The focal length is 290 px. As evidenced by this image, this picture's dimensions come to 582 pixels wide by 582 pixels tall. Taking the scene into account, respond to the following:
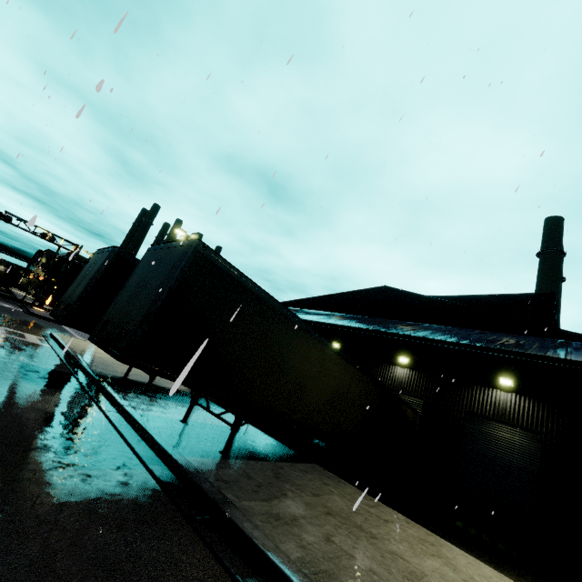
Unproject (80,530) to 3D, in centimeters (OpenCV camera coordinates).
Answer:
(-258, 294, 357)

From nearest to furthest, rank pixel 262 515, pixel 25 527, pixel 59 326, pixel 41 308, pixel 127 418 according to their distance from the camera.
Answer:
pixel 25 527 < pixel 262 515 < pixel 127 418 < pixel 59 326 < pixel 41 308

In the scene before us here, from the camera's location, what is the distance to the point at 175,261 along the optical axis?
6.24m

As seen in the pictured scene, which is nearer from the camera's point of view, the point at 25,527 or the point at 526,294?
the point at 25,527

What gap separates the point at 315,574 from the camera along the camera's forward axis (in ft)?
12.7

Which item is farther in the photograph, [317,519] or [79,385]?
[79,385]

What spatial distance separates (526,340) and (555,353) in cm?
328

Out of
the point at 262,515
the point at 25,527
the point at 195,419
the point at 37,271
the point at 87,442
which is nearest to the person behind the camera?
the point at 25,527

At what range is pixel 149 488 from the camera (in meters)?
5.05

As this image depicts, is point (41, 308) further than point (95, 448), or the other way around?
point (41, 308)

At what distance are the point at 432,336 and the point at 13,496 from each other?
41.6ft

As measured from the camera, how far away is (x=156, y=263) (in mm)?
6902

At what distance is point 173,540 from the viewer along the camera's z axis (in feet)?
13.0

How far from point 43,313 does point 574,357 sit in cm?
4176

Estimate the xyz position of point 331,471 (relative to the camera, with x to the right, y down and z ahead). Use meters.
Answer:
(1.71, 7.61, 12.27)

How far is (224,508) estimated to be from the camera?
4664mm

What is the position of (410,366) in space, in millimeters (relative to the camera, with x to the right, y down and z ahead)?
(7114, 4463, 17312)

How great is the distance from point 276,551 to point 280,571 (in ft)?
1.10

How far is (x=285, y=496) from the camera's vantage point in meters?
6.08

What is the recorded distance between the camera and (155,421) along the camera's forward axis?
7941 mm

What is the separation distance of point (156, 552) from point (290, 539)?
1.96 metres

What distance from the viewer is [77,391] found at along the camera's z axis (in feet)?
29.9

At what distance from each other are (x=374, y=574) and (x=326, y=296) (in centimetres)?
1992
